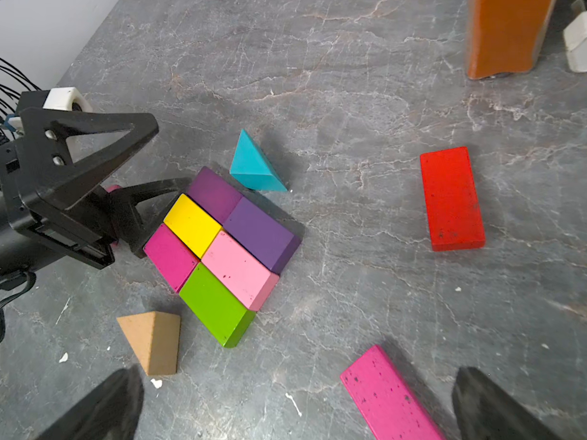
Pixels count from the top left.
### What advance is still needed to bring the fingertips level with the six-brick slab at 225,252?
I'd say 147 millimetres.

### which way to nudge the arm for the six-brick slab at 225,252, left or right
I'm going with left.

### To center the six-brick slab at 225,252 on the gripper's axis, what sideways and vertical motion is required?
It's 59 millimetres to the left and 60 millimetres down.

